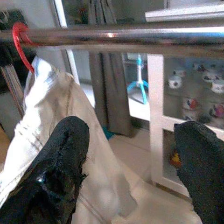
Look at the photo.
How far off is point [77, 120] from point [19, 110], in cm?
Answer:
33.6
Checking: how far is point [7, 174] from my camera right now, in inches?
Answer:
8.0
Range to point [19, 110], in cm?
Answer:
38.4
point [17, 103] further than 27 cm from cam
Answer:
yes
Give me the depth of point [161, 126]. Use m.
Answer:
0.824
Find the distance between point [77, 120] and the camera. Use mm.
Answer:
94
